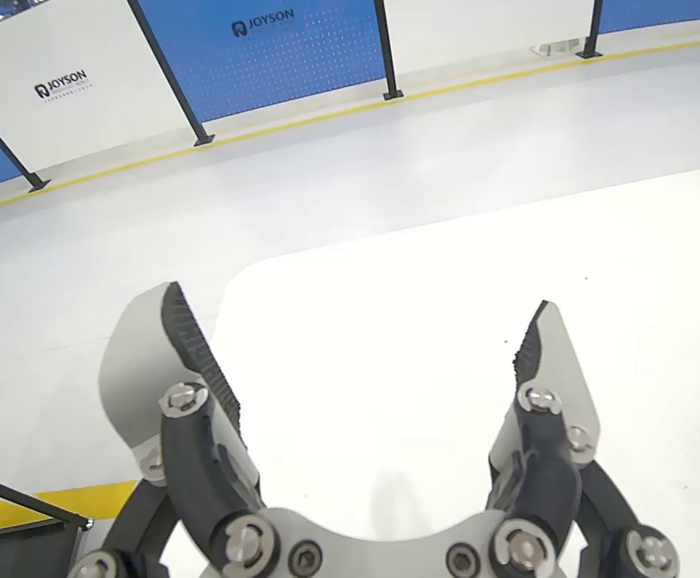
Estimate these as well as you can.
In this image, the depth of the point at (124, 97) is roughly 8.6 feet.
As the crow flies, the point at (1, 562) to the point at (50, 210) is 7.7 feet.
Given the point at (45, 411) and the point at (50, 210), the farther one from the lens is the point at (50, 210).
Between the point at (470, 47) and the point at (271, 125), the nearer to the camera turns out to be the point at (470, 47).
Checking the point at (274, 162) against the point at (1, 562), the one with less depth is the point at (1, 562).
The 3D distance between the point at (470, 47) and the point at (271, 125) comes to 4.8 feet.
